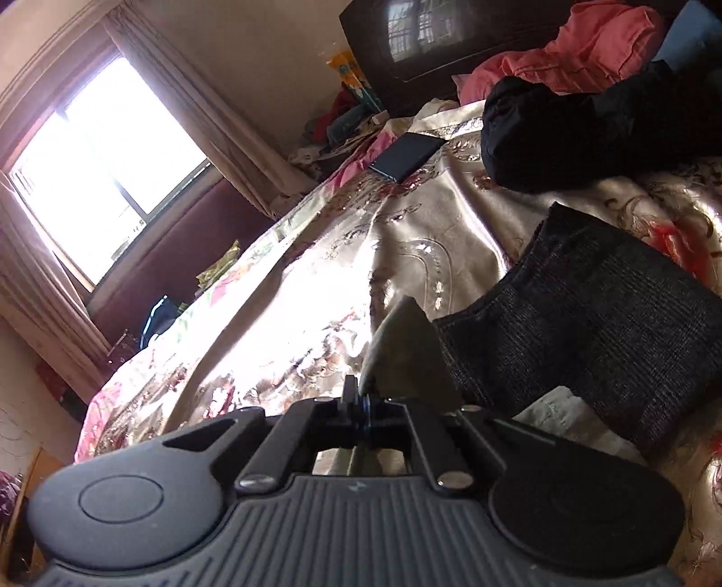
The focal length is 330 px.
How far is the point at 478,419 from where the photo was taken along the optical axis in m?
0.079

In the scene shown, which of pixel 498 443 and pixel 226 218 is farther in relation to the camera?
pixel 226 218

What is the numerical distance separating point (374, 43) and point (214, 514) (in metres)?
1.457

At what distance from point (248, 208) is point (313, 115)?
735 millimetres

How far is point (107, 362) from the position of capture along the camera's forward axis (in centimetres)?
165.3

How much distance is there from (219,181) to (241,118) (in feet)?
1.401

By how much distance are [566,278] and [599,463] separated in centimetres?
23.7

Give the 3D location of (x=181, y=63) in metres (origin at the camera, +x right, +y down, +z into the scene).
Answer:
(-1.102, -1.518, 1.532)

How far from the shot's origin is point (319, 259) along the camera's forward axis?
25.02 inches

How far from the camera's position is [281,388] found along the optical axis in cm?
42.6

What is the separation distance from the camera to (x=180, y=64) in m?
1.533

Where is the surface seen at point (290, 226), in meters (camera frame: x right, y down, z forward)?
(-0.198, -0.234, 1.012)

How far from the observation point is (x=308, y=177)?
1902mm

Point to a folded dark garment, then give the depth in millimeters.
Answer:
[587, 325], 210 millimeters

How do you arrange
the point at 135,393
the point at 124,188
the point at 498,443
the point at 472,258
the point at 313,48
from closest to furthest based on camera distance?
the point at 498,443, the point at 472,258, the point at 135,393, the point at 313,48, the point at 124,188

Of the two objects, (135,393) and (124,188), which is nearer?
(135,393)

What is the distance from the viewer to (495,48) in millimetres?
644

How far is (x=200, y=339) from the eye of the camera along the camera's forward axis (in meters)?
0.786
